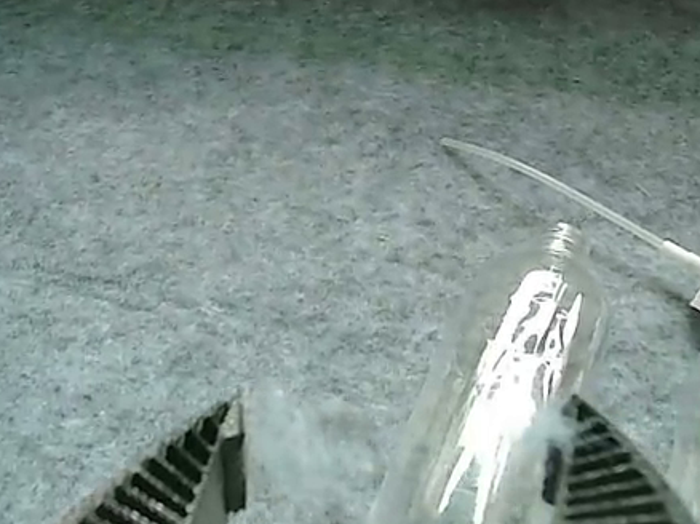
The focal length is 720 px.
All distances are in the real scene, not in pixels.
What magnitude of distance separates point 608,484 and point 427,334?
4.92 inches

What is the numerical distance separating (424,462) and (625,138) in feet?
0.565

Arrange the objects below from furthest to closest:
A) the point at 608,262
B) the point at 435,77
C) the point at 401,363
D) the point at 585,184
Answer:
the point at 435,77 → the point at 585,184 → the point at 608,262 → the point at 401,363

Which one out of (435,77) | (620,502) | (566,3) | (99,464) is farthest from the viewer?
(566,3)

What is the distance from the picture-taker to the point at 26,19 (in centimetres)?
34.8

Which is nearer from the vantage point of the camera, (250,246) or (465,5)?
(250,246)

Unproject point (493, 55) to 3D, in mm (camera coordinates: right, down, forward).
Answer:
(61, -89, 325)

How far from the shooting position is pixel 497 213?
0.872 feet

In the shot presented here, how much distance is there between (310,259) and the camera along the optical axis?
0.829ft

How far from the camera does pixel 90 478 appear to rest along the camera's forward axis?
0.203m

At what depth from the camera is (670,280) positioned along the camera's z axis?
0.248 meters

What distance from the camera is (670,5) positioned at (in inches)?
13.63

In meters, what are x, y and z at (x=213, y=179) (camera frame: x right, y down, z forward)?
(-0.053, -0.032, 0.278)

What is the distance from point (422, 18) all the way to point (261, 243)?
0.149 meters

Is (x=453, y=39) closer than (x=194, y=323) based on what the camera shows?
No

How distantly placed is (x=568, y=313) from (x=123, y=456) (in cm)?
13.3

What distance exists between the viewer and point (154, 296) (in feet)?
0.798

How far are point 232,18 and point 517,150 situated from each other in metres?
0.152

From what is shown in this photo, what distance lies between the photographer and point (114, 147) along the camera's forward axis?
29.0cm

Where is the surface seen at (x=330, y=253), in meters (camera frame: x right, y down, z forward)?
(-0.007, -0.003, 0.254)

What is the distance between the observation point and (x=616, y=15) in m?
0.341

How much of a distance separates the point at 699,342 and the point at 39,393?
20.6 centimetres
